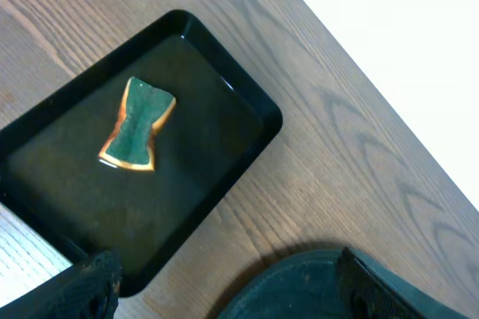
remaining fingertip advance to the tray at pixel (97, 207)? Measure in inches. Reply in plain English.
Estimated 6.8 inches.
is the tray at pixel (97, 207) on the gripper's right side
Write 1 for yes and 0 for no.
0
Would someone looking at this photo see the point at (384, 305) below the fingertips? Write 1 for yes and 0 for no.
1.
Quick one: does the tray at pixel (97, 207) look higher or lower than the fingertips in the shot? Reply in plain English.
In the shot, the tray at pixel (97, 207) appears higher than the fingertips.
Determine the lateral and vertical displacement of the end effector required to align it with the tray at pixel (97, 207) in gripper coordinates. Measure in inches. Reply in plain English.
It's 5.3 inches to the left and 4.0 inches down.
